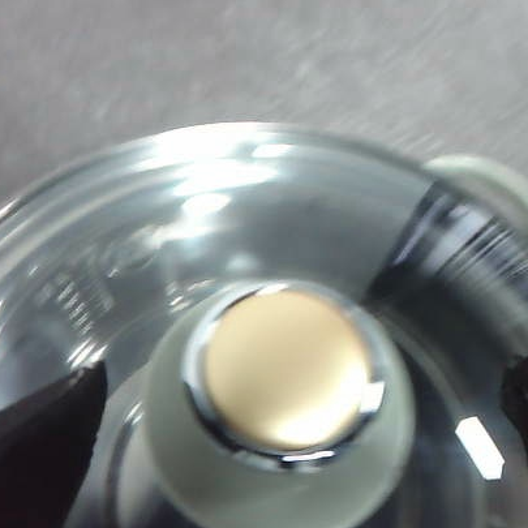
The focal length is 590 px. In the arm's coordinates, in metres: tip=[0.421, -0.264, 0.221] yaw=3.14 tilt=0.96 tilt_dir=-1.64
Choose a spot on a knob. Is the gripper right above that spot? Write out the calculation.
Knob: at (286, 468)
Where the gripper would land: (305, 389)
Offset right in the image: about -0.004 m
Offset up in the image: about -0.016 m
Image right, in the arm's axes = (cos(yaw), sin(yaw)) = (cos(3.14), sin(3.14)) = (-1.000, 0.002)
Image up, in the arm's axes = (-sin(yaw), cos(yaw)) = (-0.002, -1.000)
Move = offset right * image right + offset up * image up = -0.004 * (-1.000, 0.002) + (-0.016) * (-0.002, -1.000) = (0.004, 0.016) m
Target = tip + move = (0.421, -0.264) + (0.004, 0.016) = (0.425, -0.248) m
Distance to move = sqrt(0.004^2 + 0.016^2) = 0.016 m
Lined up (within 0.02 m)? 0.016 < 0.02, so yes
